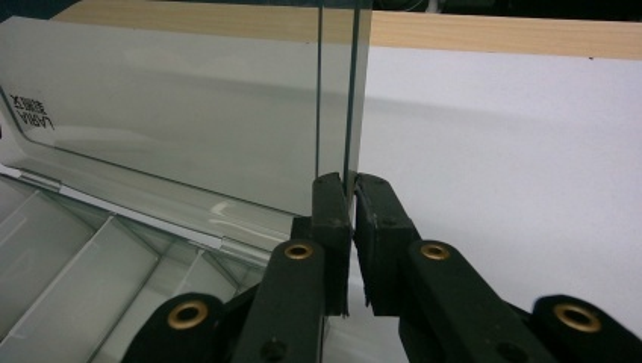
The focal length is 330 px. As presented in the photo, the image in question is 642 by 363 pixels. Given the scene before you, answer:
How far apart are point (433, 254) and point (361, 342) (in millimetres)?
83

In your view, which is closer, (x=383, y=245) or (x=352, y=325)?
(x=383, y=245)

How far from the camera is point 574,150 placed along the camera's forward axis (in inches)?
6.94

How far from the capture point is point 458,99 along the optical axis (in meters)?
0.212

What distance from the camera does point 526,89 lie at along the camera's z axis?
0.681 ft

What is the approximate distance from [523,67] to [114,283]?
0.271 meters

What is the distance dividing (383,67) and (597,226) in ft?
0.531

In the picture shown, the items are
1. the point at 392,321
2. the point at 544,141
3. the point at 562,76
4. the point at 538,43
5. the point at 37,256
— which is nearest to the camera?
the point at 392,321

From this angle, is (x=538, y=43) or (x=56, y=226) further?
(x=538, y=43)

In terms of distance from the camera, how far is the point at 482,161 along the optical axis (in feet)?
0.592

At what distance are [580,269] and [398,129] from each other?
0.374ft

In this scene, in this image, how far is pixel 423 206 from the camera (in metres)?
0.169

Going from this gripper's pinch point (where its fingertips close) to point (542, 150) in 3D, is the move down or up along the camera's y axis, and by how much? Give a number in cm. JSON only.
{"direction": "up", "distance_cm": 2.6}

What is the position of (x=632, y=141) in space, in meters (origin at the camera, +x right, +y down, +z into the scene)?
(0.167, -0.022, 0.175)

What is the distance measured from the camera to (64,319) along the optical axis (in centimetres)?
12.8

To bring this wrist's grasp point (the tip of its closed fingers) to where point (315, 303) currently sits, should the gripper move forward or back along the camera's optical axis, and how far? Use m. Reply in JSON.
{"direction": "back", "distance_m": 0.056}

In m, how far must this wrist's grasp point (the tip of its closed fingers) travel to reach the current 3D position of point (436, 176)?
0.087

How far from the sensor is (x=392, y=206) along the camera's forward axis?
0.086 m

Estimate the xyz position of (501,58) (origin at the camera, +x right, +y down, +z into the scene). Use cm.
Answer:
(12.8, -8.7, 22.8)

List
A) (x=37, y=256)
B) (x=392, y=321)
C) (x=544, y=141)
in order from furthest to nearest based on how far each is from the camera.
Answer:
(x=544, y=141), (x=37, y=256), (x=392, y=321)

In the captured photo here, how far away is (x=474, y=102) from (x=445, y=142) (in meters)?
0.041

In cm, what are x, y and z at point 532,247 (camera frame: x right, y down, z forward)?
(9.7, 3.0, 14.8)

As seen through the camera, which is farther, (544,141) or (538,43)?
(538,43)

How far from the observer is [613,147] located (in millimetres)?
174

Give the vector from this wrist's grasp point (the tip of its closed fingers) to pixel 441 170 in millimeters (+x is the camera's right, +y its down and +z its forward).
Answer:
(58, -15, 69)

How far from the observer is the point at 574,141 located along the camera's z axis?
180mm

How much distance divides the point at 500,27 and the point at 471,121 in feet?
0.505
